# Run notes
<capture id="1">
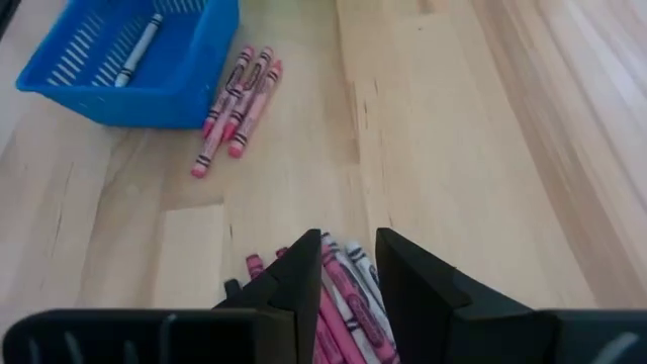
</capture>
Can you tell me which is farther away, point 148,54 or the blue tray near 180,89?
Point 148,54.
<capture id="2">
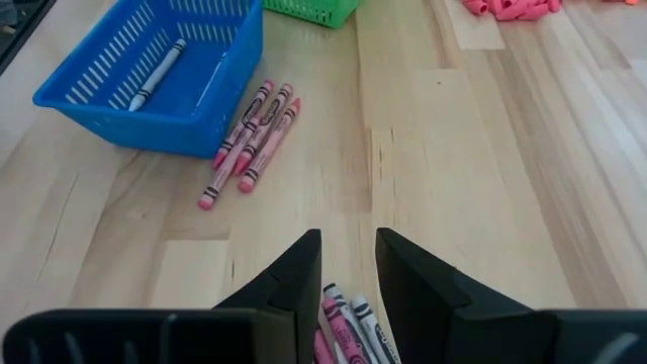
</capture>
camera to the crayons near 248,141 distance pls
9.5 inches.
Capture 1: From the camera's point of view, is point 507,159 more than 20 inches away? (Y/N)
N.
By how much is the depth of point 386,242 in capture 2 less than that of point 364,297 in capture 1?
3.3 inches.
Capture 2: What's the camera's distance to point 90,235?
8.5 inches.
